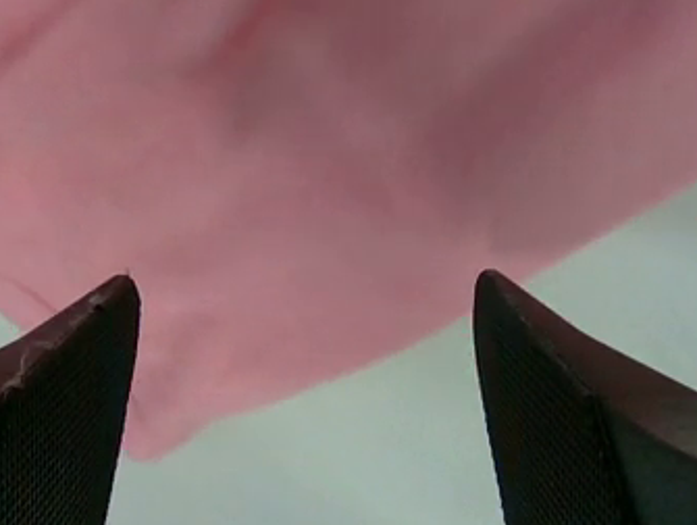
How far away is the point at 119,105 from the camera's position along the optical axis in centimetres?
18.2

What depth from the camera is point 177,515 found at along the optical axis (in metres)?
0.346

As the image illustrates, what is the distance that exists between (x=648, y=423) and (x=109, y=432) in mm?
80

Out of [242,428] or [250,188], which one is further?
[242,428]

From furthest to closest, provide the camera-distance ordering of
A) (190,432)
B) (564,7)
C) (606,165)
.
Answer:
(190,432) → (606,165) → (564,7)

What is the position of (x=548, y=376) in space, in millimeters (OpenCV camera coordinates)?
(26, 14, 109)

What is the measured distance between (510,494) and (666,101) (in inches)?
2.72

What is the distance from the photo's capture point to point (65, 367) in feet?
0.344

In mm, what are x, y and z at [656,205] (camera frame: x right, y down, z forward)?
(57, -11, 154)

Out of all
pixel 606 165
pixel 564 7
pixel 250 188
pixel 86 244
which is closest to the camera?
pixel 564 7

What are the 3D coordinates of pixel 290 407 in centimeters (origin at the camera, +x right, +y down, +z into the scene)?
(-1.8, 4.4, 25.3)

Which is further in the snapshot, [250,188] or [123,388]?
[250,188]

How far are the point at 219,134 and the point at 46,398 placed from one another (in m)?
0.090

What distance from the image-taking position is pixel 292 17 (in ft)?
0.486

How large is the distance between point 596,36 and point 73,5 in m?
0.105

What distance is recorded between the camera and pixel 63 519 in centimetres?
10.7

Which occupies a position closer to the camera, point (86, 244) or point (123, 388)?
point (123, 388)

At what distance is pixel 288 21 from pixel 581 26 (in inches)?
2.06

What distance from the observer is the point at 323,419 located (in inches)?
9.90

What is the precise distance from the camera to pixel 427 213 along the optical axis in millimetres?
174

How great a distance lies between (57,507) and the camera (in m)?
0.105

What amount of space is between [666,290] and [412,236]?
53 mm

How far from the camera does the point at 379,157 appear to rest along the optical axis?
0.549 ft
